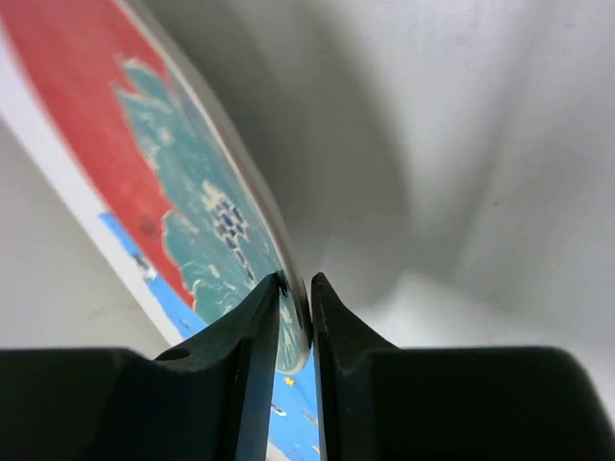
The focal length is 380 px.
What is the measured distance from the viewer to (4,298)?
471 mm

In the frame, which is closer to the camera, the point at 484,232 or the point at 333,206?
the point at 484,232

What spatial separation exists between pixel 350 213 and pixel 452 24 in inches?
3.23

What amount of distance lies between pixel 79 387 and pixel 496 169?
11.2 cm

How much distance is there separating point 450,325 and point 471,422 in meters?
0.146

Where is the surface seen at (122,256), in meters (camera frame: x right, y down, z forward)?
(-0.224, 0.028, 0.453)

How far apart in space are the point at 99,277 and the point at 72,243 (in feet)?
0.240

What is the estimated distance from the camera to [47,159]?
39.1 cm

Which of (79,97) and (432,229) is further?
(79,97)

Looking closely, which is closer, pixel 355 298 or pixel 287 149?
pixel 287 149

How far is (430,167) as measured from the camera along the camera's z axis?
123mm

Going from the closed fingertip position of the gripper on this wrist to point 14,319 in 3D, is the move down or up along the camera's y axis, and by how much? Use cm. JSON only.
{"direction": "down", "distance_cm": 9.3}

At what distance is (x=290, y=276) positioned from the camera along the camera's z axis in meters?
0.137

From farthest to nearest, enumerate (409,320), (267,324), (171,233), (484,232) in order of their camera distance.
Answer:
(171,233)
(409,320)
(484,232)
(267,324)

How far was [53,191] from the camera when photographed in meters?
0.472

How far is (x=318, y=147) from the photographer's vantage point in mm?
148

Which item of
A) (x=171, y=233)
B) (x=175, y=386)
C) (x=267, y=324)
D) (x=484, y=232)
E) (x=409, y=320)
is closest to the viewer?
(x=175, y=386)

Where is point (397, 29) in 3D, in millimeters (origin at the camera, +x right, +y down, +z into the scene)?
(24, -56, 103)

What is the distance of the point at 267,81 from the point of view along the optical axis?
143 millimetres

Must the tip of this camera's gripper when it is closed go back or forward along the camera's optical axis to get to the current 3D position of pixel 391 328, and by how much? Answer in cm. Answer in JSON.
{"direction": "forward", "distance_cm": 4.6}

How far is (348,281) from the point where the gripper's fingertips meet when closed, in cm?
5.0

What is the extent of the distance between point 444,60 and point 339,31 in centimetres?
3.3

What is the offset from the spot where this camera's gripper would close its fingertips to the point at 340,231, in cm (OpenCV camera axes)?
(1.9, -2.0, 2.3)

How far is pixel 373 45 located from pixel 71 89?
0.530 feet

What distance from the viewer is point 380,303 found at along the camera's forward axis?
18.7cm

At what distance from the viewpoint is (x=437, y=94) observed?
0.352 ft

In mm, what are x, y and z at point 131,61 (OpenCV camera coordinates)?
(-72, -69, 151)
